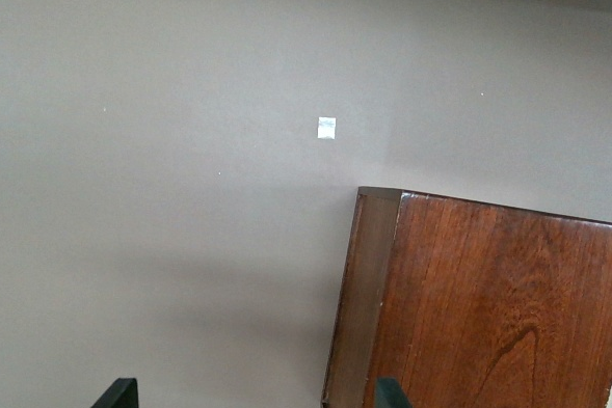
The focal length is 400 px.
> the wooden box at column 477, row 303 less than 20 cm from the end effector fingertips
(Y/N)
N
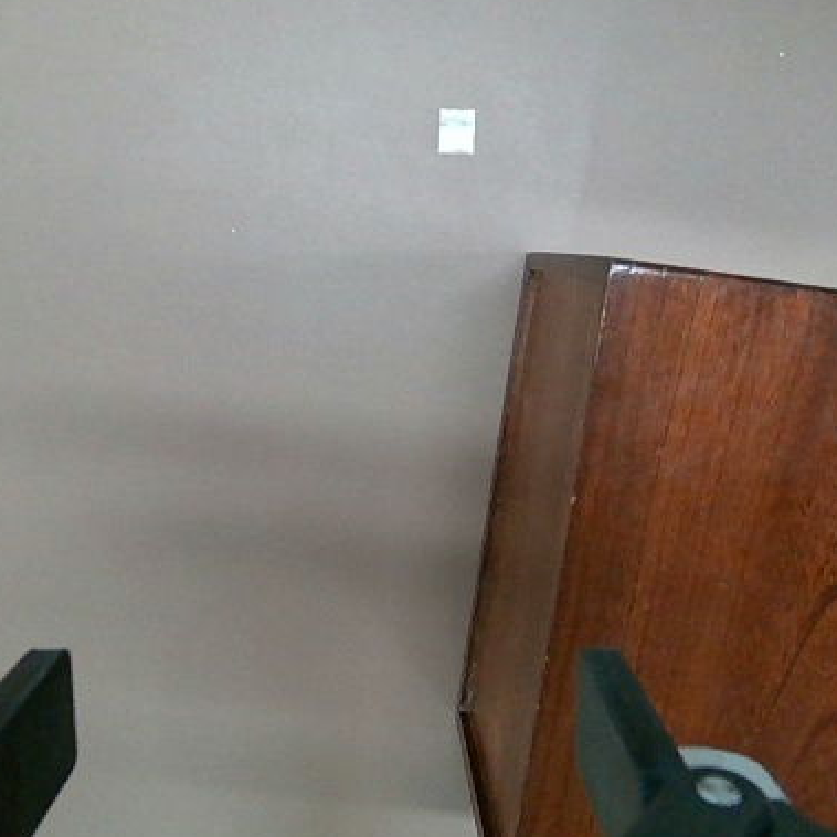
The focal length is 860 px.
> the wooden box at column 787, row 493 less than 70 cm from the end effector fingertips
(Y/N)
Y
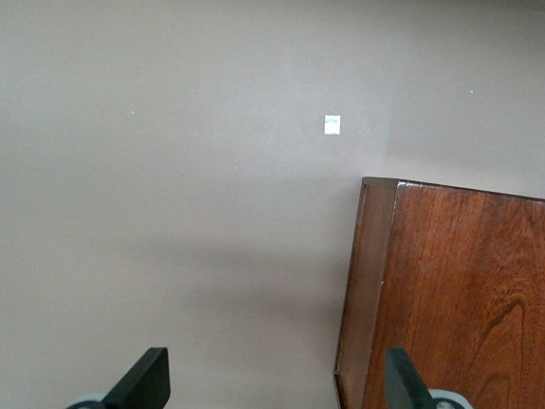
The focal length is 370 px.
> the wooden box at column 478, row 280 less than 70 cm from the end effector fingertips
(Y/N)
Y
